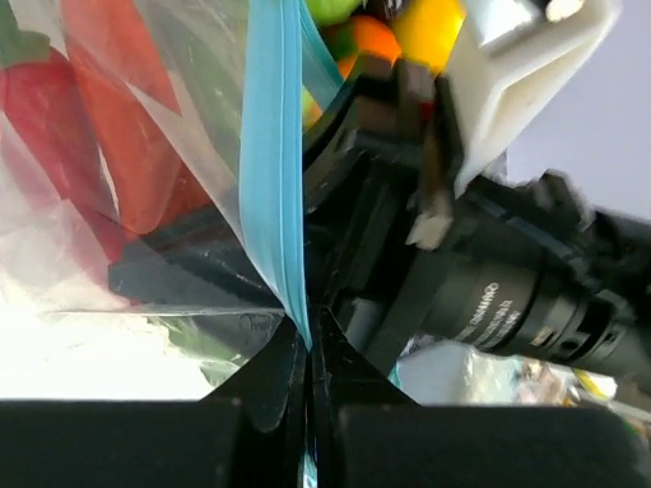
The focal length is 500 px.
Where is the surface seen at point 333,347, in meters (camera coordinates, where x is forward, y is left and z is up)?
(0.106, -0.002, -0.022)

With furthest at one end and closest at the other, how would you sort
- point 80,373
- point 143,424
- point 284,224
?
point 80,373
point 284,224
point 143,424

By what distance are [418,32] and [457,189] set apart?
296mm

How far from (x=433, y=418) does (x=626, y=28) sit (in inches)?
28.23

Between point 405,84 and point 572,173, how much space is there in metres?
0.706

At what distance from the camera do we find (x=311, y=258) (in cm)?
14.6

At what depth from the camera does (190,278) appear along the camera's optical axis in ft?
0.556

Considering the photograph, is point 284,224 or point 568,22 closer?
point 568,22

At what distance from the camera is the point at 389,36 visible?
33.2 cm

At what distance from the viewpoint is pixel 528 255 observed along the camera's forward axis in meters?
0.146

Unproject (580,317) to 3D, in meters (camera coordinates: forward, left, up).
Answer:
(0.148, -0.076, -0.022)

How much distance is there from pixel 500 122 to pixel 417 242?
0.112ft

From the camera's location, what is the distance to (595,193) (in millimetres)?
750

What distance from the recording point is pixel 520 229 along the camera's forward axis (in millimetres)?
146

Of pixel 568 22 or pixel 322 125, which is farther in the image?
pixel 322 125

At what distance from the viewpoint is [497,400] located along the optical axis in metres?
0.833

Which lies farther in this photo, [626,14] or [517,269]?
[626,14]

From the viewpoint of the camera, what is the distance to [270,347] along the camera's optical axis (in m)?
0.106

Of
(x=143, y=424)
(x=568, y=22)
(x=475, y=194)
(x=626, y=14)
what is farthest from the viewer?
(x=626, y=14)

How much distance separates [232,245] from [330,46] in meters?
0.205

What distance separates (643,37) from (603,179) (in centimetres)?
20.5

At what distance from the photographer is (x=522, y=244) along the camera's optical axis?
146 mm

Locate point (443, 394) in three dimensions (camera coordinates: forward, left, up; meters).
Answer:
(0.780, -0.186, -0.237)
